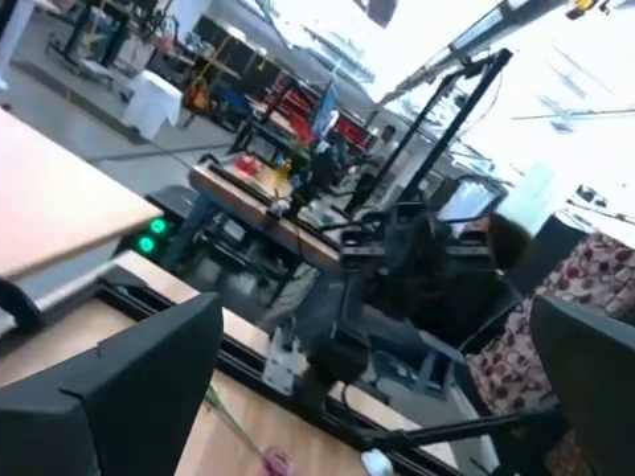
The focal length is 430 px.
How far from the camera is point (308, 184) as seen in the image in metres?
1.761

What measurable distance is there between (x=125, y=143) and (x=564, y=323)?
458.5 cm

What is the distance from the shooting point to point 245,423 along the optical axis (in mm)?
603

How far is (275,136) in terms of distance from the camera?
290.8 cm

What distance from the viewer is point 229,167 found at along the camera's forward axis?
1926 millimetres

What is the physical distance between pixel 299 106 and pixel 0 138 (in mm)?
2854

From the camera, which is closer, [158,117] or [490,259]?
[490,259]

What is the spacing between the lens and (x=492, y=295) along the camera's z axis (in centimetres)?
205.5

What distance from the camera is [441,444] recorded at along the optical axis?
0.824 m

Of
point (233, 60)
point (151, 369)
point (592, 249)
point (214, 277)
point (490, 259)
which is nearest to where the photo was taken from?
point (151, 369)

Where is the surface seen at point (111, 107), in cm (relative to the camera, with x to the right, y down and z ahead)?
(-220.4, -140.0, 472.5)

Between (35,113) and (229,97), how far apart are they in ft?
7.711

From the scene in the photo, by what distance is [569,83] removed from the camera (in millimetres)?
4139

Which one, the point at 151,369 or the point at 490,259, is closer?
the point at 151,369

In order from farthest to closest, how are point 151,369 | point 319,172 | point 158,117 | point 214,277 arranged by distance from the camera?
point 158,117, point 214,277, point 319,172, point 151,369

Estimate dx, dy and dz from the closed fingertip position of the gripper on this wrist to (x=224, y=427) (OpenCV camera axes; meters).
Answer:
(-0.141, 0.234, 0.468)

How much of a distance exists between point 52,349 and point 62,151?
68.5 centimetres

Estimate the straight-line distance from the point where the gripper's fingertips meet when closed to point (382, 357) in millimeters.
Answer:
2069

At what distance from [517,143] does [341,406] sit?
5.085 metres

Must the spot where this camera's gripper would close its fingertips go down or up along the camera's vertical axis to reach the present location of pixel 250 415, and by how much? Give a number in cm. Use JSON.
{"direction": "down", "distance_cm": 23.8}

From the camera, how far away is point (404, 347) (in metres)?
2.038

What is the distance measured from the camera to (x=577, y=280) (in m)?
3.176

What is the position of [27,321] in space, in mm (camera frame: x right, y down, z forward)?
(-339, 98, 517)

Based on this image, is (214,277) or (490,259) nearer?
(490,259)

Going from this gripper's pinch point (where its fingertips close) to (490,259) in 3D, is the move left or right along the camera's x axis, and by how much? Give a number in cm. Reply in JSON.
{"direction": "right", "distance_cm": 19.7}

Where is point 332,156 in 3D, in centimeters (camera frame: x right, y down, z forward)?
(5.9, -30.8, 162.6)

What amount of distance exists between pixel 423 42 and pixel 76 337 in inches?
204.70
